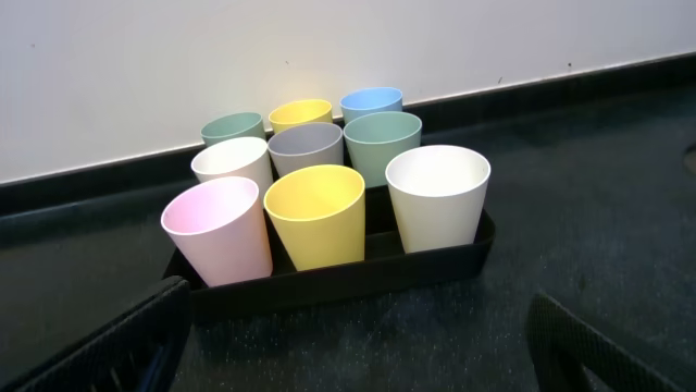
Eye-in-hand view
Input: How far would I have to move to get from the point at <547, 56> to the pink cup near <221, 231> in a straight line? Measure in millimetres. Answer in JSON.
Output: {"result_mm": 482}
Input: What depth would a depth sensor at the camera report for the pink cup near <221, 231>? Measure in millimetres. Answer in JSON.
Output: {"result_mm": 245}
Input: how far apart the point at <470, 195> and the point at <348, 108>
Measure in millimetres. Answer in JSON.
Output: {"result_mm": 193}
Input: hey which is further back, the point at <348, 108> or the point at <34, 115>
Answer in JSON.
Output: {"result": "point at <34, 115>"}
